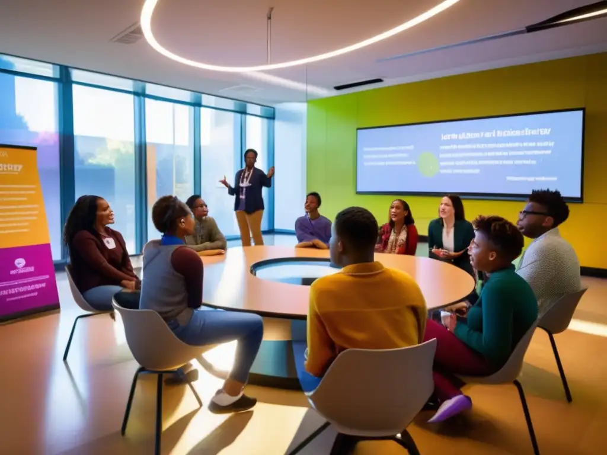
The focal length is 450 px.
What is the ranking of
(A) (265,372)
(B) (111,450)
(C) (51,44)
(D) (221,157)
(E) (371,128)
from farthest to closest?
1. (D) (221,157)
2. (E) (371,128)
3. (C) (51,44)
4. (A) (265,372)
5. (B) (111,450)

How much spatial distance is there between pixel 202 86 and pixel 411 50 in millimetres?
3977

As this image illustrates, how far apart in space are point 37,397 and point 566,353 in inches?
149

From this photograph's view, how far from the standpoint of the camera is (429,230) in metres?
4.37

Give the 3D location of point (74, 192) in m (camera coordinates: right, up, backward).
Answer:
(-3.73, 0.58, -7.34)

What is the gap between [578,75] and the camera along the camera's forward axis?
6.37m

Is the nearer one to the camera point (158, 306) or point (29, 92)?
point (158, 306)

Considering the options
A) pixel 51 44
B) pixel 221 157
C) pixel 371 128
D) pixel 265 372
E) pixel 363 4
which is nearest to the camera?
pixel 265 372

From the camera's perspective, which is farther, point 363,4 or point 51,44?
point 51,44

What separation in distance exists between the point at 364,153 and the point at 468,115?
6.83ft

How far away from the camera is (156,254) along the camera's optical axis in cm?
226

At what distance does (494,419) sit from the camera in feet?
8.24

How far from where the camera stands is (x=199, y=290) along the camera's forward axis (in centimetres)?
227

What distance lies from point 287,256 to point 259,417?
157 centimetres

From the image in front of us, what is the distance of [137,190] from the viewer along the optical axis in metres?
8.30

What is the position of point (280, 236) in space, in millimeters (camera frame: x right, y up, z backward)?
(-559, -210, -10992)

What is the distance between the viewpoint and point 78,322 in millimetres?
4281

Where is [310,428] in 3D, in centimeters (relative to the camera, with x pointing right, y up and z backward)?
(4, -108, -241)

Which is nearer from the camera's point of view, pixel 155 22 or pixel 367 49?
pixel 155 22

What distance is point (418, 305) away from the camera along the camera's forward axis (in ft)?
5.42

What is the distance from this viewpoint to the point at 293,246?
4520mm

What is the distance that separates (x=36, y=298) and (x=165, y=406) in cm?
267

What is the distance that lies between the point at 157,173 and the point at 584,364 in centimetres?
763
